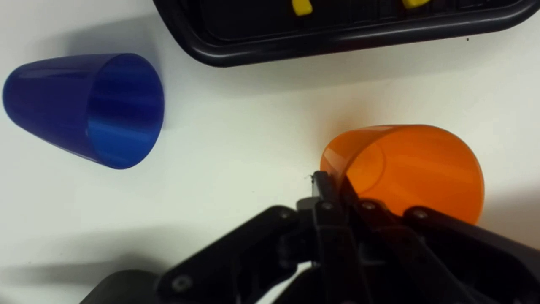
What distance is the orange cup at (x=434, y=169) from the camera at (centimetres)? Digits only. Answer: 18.7
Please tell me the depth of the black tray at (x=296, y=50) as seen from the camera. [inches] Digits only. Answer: 7.8
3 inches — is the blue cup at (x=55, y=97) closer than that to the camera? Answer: no
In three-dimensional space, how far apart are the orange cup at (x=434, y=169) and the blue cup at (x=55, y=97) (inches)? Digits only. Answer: 9.0
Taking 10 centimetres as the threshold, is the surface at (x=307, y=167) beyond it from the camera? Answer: yes
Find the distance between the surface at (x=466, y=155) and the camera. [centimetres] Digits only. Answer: 16.3
